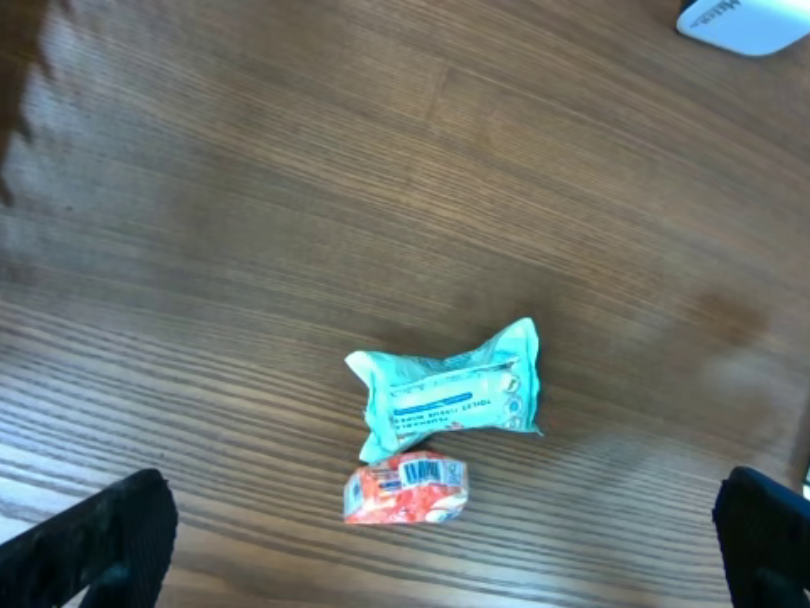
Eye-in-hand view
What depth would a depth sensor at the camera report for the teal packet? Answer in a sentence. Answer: The distance between the camera and the teal packet comes out to 0.336 meters.
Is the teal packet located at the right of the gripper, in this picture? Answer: yes
